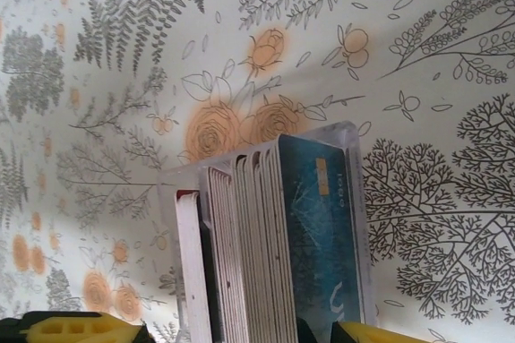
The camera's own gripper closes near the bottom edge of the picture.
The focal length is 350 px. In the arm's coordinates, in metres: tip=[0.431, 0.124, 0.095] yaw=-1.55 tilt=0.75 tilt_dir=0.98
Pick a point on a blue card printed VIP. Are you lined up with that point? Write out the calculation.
Blue card printed VIP: at (317, 240)
Where the gripper would land if lowered vertically: (266, 325)
Error right in the image ≈ 0.012 m
Error up in the image ≈ 0.025 m
Image right, in the arm's axes = (cos(yaw), sin(yaw)) = (cos(-1.55), sin(-1.55)) = (0.021, -1.000)
Image up, in the arm's axes = (-sin(yaw), cos(yaw)) = (1.000, 0.021)
Move = error right × image right + error up × image up = 0.012 × (0.021, -1.000) + 0.025 × (1.000, 0.021) = (0.025, -0.011) m
New position = tip + move = (0.431, 0.124) + (0.025, -0.011) = (0.456, 0.113) m
Length of the move = √(0.025² + (-0.011)²) = 0.027 m
Lined up (within 0.02 m)? 0.027 ≥ 0.02, so no
